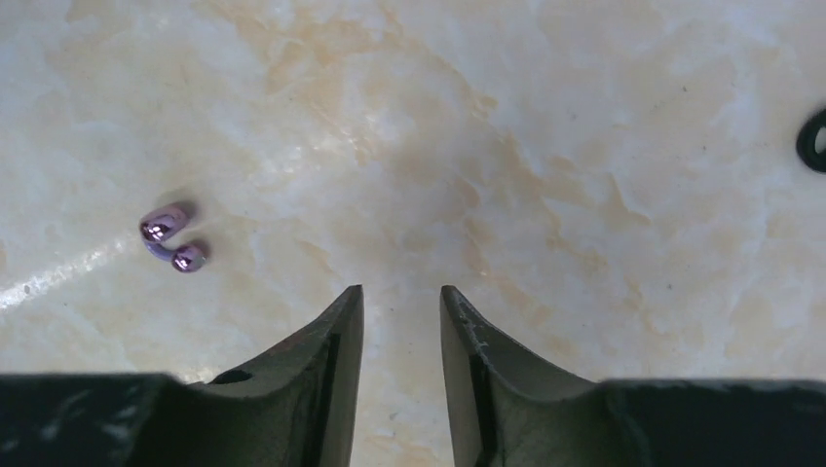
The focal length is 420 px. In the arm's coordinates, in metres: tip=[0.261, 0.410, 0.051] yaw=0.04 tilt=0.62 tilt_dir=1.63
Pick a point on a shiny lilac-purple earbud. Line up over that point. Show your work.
Shiny lilac-purple earbud: at (159, 232)
Where the gripper would land: (404, 264)
Gap right in the picture ≈ -0.097 m
Gap up in the picture ≈ 0.016 m
Picture right, in the arm's axes = (cos(yaw), sin(yaw)) = (cos(0.04), sin(0.04)) = (0.999, 0.040)
Picture up, in the arm's axes = (-sin(yaw), cos(yaw)) = (-0.040, 0.999)
Move = gap right * picture right + gap up * picture up = -0.097 * (0.999, 0.040) + 0.016 * (-0.040, 0.999) = (-0.098, 0.012) m
Target = tip + move = (0.261, 0.410) + (-0.098, 0.012) = (0.163, 0.422) m
Length of the move = sqrt((-0.098)^2 + 0.012^2) = 0.099 m
Already lined up (within 0.02 m)? 0.099 >= 0.02, so no
